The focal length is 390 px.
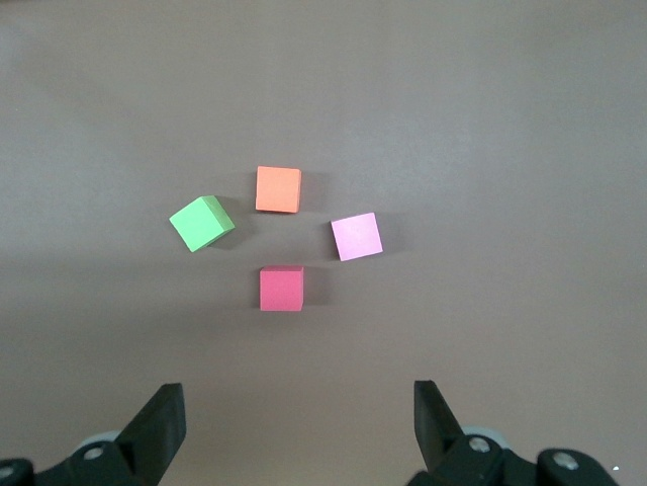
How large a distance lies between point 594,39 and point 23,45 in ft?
2.863

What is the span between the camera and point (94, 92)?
1.994 ft

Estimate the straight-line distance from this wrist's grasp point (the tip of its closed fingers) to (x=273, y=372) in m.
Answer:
0.515

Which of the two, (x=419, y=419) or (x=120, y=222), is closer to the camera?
(x=419, y=419)

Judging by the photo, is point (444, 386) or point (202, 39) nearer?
point (202, 39)

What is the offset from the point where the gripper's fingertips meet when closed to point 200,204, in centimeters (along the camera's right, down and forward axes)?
(-16.8, -11.8, 39.5)

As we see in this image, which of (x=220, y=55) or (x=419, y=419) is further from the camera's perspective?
(x=220, y=55)

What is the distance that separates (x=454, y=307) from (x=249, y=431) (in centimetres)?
40.3

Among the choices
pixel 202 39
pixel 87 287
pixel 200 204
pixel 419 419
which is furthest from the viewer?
pixel 87 287

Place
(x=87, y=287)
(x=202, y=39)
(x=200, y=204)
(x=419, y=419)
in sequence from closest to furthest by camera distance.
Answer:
(x=419, y=419) < (x=200, y=204) < (x=202, y=39) < (x=87, y=287)

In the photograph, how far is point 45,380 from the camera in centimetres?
65.9

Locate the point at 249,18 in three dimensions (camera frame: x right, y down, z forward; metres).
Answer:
(-0.117, -0.344, 0.591)

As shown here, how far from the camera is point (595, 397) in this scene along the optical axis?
642mm

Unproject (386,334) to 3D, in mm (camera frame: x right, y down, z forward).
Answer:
(99, 147, 639)

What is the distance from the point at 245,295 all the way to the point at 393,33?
467 mm

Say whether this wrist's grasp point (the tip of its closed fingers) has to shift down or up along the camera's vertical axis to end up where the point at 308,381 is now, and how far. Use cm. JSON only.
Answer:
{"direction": "down", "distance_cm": 16.7}

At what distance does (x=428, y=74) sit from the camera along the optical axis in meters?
0.595

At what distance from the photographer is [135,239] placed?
632mm

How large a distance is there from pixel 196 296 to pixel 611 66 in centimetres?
73.5

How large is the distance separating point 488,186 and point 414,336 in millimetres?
266

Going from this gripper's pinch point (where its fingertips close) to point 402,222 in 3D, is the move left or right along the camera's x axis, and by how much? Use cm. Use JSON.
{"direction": "right", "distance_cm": 13.2}

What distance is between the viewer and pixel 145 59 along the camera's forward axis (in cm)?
60.1

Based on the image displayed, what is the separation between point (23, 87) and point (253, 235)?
0.427 meters

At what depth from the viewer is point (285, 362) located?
2.125ft

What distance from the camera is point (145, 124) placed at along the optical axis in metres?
0.612

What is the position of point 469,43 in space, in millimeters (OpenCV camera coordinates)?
(218, -305, 588)

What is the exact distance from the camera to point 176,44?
0.597 metres
